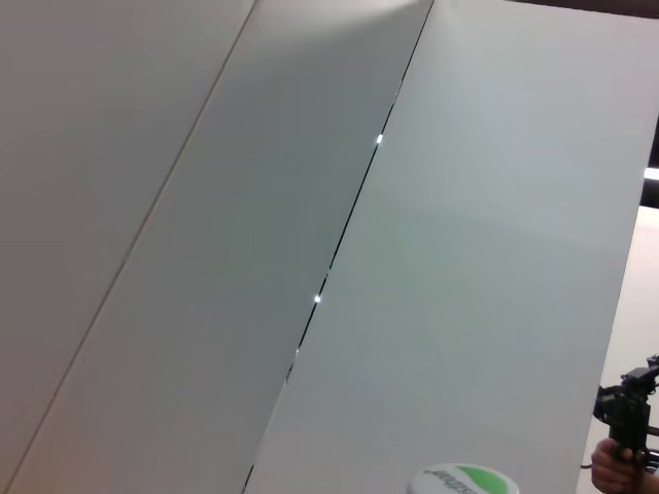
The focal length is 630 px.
Compare the point at (290, 90) with the point at (71, 399): which one is closer to the camera?

point at (71, 399)

Using depth, how far is the point at (290, 90) from the point at (283, 102) (mm)? Leave out the unit.

21

Can you tell me which is farther away, the point at (122, 197) or the point at (283, 102)?

point at (283, 102)

The point at (582, 454) — depth (mm)? Leave out the unit.

790

Identify whichever of the point at (579, 477) and the point at (218, 167) lies farther from the camera.

point at (579, 477)

